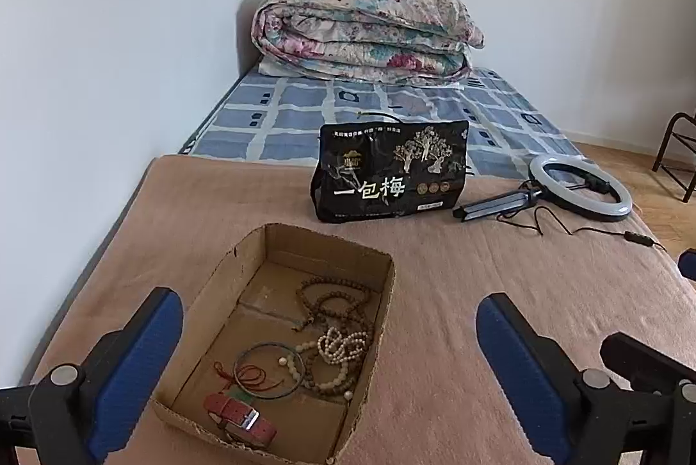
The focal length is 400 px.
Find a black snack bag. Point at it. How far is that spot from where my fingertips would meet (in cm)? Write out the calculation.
Where the fingertips would meet: pixel (324, 288), depth ≈ 13.1 cm
Black snack bag: pixel (375, 170), depth ≈ 57.1 cm
Ahead = object depth - fingertip depth = 57.1 - 13.1 = 44.0 cm
Right of the fingertips ≈ 7.3 cm
Down from the fingertips ≈ -5.5 cm
Distance = sqrt(ahead^2 + right^2 + down^2) = sqrt(44.0^2 + 7.3^2 + (-5.5)^2) = 44.9 cm
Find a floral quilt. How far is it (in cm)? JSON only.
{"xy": [322, 28], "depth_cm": 116.5}
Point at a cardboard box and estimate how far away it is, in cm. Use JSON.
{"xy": [247, 303], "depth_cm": 42.9}
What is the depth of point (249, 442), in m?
0.275
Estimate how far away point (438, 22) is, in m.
1.116
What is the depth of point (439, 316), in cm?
44.1
